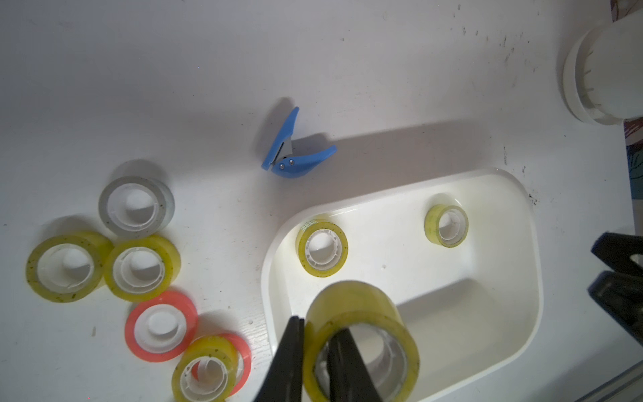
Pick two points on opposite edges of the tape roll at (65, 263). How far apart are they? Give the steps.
Physical span ≈ 4.8 cm
Edge pixels: (69, 234), (69, 301)
Span in the image = 301 − 234 = 67 px
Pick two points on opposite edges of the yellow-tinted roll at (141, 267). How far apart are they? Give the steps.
Physical span ≈ 4.7 cm
Edge pixels: (135, 239), (149, 299)
Span in the image = √((149 − 135)² + (299 − 239)²) = 62 px
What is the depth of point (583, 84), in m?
0.28
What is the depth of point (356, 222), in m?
0.23
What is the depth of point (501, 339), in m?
0.21
